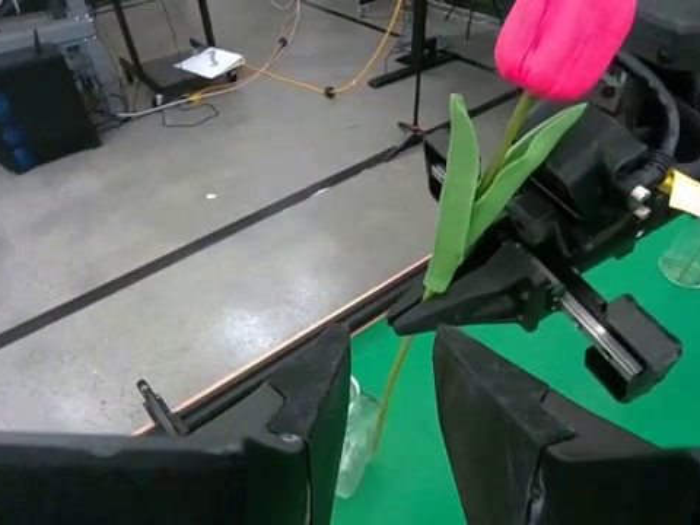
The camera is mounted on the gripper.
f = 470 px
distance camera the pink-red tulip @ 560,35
15.5 centimeters

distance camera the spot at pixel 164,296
174.2 centimeters

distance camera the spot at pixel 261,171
233.6 centimeters

